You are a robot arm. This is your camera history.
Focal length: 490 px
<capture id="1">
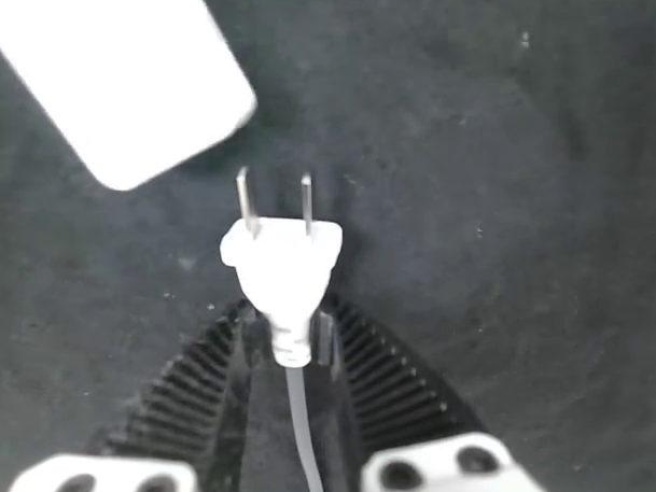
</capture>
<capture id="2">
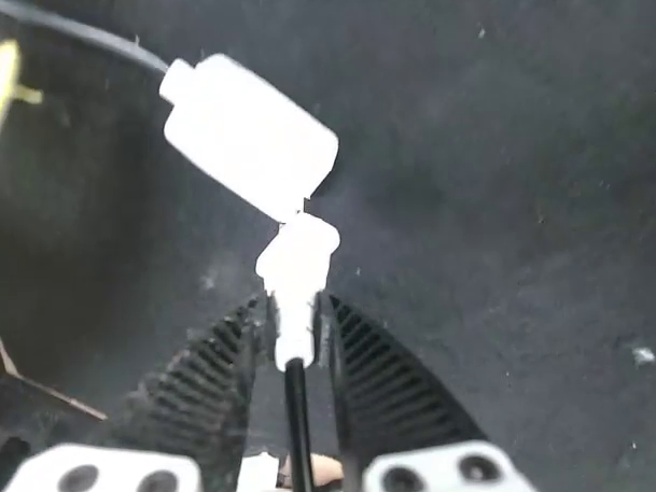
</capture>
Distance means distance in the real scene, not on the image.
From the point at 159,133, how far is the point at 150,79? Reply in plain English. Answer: I'd say 0.7 inches.
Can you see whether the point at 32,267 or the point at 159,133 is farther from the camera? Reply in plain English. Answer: The point at 32,267 is the farther one.
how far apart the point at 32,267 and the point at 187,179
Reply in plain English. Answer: ~3.3 inches
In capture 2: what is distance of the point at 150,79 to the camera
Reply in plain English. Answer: Roughly 6.2 inches from the viewpoint.
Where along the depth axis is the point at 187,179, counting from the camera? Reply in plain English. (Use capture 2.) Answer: Roughly 6.9 inches.
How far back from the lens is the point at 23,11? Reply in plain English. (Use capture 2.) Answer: I'd estimate 5.8 inches.
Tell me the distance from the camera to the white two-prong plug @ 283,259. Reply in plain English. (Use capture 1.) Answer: Approximately 4.2 inches.
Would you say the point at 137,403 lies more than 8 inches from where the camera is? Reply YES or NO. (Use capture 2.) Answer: NO.
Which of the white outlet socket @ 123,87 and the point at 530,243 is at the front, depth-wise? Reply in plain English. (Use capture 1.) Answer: That would be the white outlet socket @ 123,87.
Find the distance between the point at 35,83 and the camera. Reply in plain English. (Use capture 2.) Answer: 6.3 inches or so.
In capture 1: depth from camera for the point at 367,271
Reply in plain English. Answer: The point at 367,271 sits about 4.8 inches away.
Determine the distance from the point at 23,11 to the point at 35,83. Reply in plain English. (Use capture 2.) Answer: Looks like 0.9 inches.
